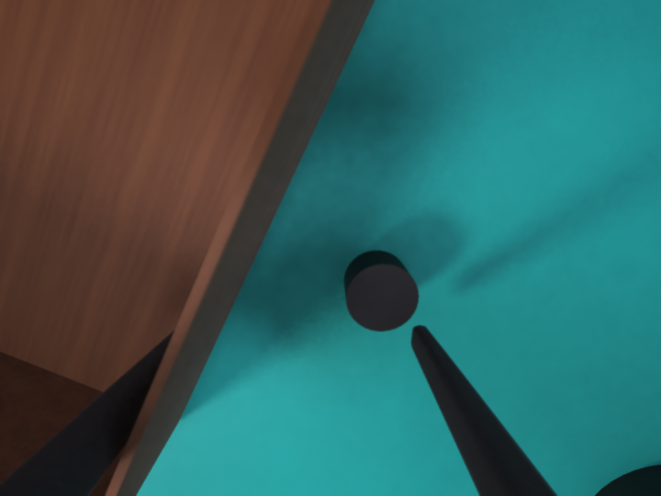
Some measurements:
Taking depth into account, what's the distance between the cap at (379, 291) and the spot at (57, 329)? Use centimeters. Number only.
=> 17.1
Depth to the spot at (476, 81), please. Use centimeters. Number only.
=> 14.2
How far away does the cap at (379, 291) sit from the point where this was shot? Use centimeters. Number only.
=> 14.3
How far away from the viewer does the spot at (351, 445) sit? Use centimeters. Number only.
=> 19.5
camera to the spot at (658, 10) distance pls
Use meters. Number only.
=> 0.135
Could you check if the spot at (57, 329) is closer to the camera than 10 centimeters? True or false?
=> False
